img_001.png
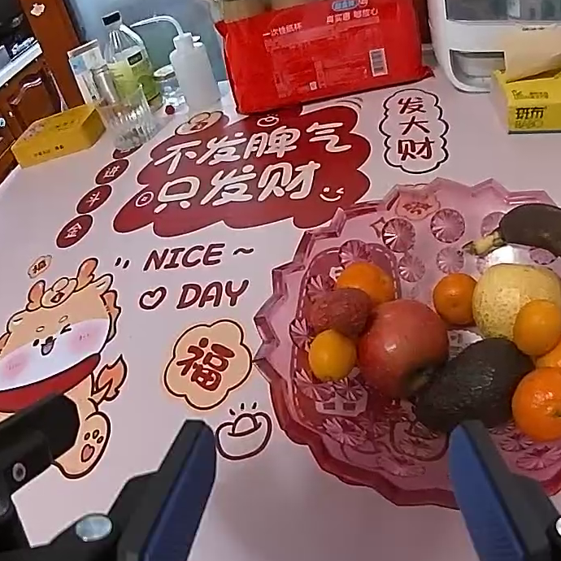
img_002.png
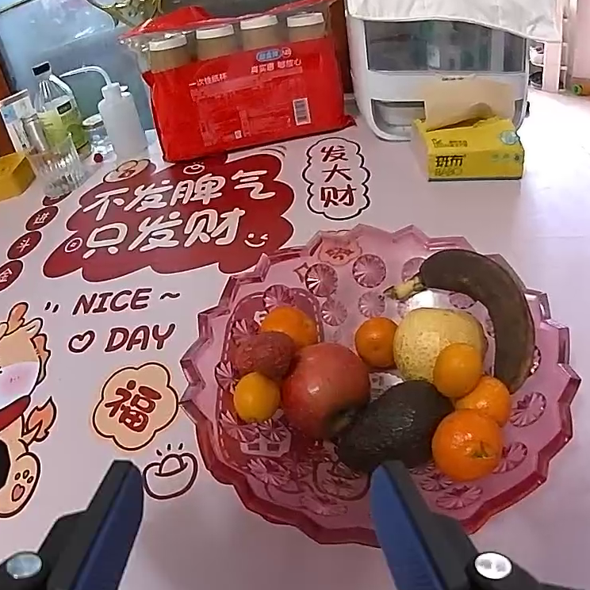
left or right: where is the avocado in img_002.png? right
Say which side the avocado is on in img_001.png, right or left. right
